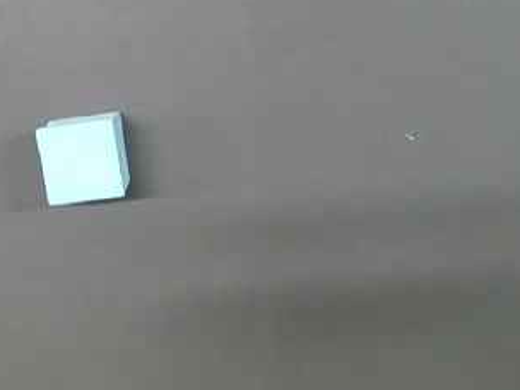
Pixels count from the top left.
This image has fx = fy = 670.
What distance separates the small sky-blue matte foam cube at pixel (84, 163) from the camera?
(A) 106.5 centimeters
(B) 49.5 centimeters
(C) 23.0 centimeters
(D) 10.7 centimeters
B
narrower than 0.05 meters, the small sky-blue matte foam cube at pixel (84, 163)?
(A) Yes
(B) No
B
